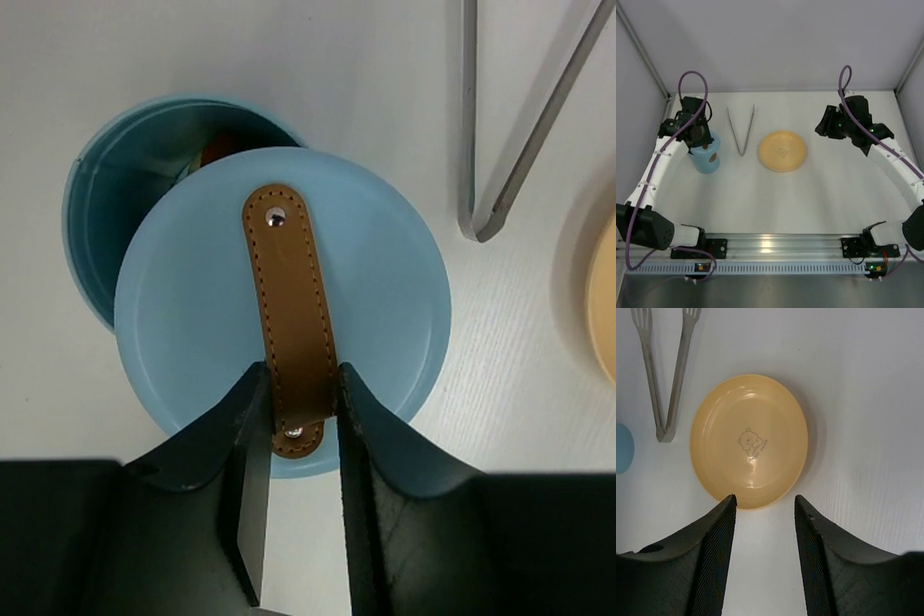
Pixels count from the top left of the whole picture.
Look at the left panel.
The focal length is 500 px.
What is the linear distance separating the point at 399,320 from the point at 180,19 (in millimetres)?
266

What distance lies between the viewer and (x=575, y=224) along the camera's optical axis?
339mm

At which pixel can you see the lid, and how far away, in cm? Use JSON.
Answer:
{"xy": [396, 295], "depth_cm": 14.9}

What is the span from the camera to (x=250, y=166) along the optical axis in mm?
143

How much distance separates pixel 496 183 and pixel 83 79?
0.912ft

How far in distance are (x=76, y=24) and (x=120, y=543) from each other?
357 millimetres

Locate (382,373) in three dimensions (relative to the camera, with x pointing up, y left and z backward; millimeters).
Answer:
(-20, -23, -152)

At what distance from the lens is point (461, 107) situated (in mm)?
323

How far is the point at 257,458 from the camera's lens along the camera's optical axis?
11.1 cm

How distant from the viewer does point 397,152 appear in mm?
328

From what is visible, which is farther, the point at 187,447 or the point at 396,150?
the point at 396,150

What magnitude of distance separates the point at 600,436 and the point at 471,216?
19.4 cm

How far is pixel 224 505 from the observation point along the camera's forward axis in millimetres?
71

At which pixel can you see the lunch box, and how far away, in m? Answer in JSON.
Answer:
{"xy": [88, 245], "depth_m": 0.200}

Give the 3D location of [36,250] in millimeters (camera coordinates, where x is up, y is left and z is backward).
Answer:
(39, 187, -339)

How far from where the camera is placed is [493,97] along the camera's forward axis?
1.055 feet

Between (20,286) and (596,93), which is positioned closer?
(596,93)

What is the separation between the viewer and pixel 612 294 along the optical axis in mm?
341

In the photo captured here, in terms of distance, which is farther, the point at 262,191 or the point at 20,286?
the point at 20,286
